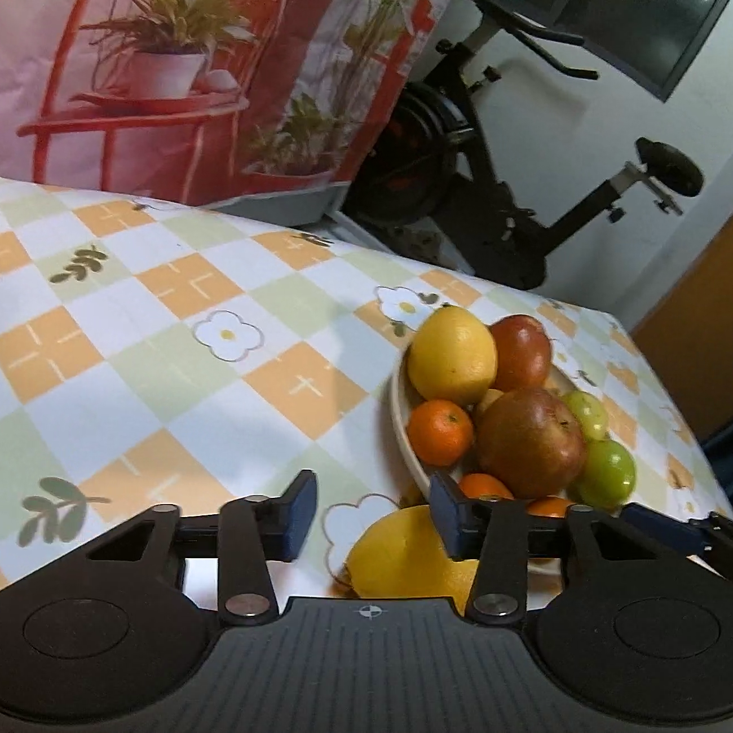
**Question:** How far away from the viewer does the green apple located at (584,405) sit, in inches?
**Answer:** 11.1 in.

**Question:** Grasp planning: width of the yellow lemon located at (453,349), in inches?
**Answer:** 2.1 in.

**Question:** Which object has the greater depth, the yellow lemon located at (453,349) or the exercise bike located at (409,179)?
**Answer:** The exercise bike.

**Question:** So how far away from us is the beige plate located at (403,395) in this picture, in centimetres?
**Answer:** 24.5 cm.

